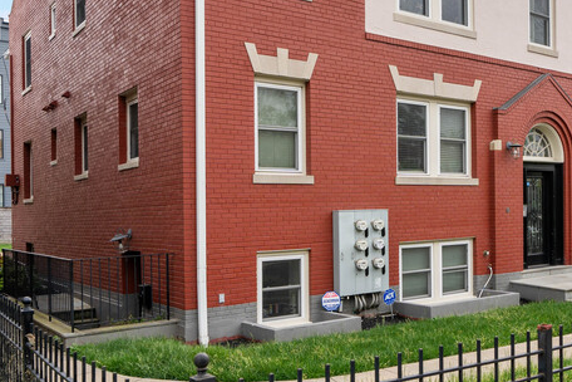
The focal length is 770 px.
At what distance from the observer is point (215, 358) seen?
986 cm

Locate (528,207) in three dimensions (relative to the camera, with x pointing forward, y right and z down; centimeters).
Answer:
(1622, 523, 37)

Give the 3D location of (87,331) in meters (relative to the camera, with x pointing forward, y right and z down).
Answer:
(11.48, -2.74, 1.91)

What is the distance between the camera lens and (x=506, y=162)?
49.4ft

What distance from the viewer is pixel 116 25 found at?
14.3 meters

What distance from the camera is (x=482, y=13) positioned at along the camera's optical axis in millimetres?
14658

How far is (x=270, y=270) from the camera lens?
40.4ft

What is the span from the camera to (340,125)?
502 inches

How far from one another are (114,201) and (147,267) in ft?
6.95

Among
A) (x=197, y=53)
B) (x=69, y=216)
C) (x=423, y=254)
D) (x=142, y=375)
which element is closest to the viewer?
(x=142, y=375)

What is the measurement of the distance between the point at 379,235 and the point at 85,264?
633 centimetres

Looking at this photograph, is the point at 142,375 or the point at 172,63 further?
the point at 172,63

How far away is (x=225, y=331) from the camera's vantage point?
11.7 metres

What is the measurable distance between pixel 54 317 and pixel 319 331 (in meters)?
4.61

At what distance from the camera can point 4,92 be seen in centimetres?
4245

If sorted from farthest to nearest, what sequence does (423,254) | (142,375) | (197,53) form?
1. (423,254)
2. (197,53)
3. (142,375)

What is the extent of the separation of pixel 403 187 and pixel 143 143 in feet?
14.8

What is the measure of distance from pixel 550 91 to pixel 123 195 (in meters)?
8.98

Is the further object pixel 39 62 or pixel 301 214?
pixel 39 62

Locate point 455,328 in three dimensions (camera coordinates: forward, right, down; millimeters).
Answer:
(11320, 2502, 1994)

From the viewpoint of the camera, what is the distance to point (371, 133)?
13.2 metres

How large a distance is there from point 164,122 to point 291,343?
390cm
